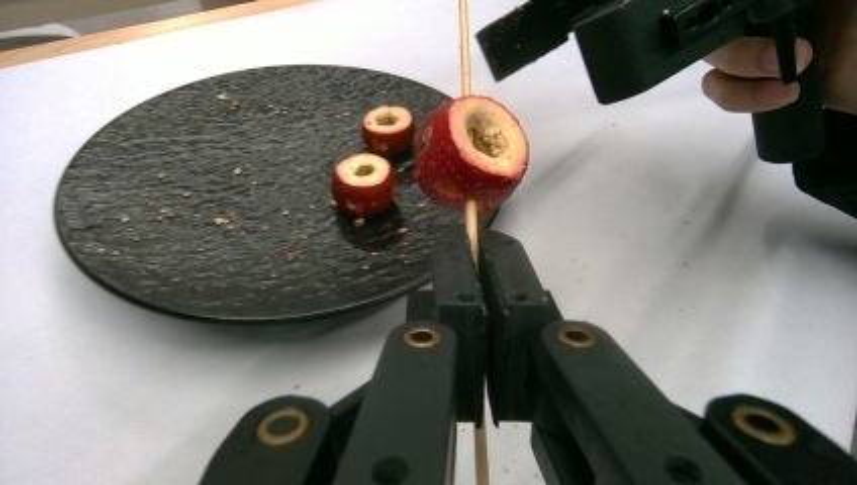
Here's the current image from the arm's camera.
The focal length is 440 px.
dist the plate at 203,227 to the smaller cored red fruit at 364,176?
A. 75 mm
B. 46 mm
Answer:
A. 75 mm
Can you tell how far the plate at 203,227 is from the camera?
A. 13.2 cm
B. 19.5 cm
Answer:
B. 19.5 cm
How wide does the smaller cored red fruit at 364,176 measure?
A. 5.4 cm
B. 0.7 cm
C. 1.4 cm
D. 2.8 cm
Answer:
D. 2.8 cm
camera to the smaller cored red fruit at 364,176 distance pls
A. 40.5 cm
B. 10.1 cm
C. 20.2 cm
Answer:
C. 20.2 cm
